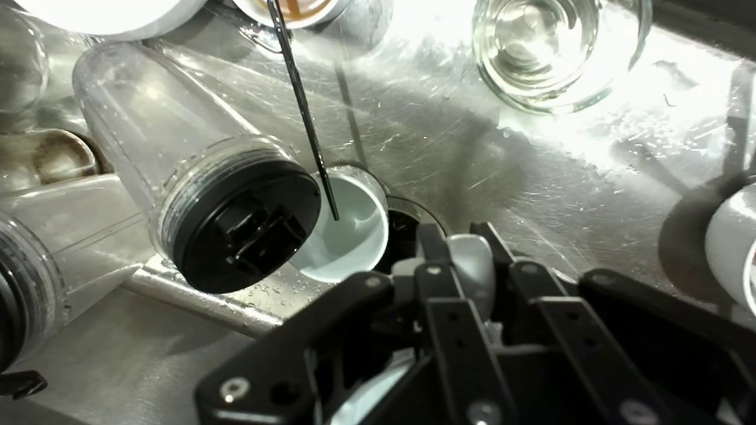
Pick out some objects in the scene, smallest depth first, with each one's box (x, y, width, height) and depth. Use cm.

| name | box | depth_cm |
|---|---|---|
| clear plastic bottle | [74, 43, 246, 250] | 22.8 |
| black stick | [267, 0, 73, 221] | 27.4 |
| clear plastic bottle | [0, 175, 154, 195] | 27.9 |
| white cup | [705, 184, 51, 131] | 31.9 |
| clear glass cup | [473, 0, 179, 113] | 31.9 |
| clear glass cup | [0, 4, 49, 109] | 36.1 |
| white cup | [289, 166, 100, 117] | 36.9 |
| clear glass cup | [0, 129, 101, 65] | 38.4 |

